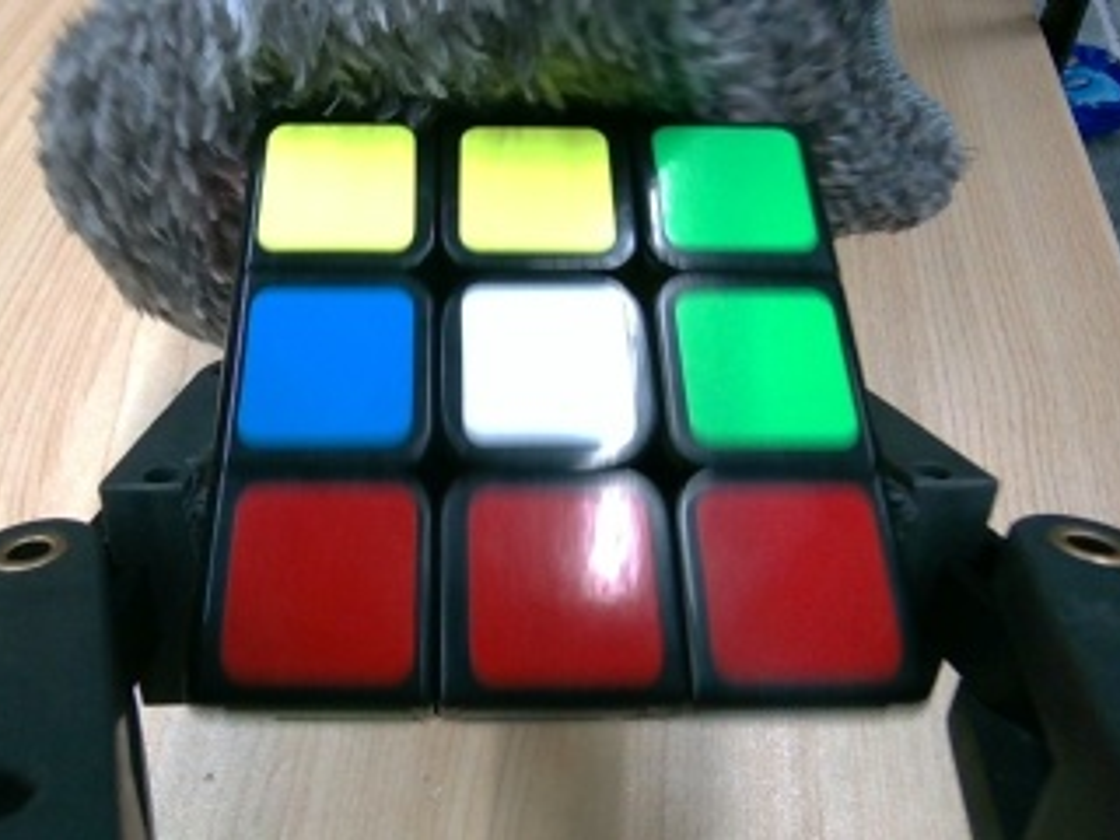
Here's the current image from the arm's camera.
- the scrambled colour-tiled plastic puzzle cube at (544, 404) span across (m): 0.063
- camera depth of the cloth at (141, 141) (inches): 4.0
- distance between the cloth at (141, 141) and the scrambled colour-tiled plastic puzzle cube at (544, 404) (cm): 6.7
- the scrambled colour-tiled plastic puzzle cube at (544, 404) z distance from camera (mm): 74
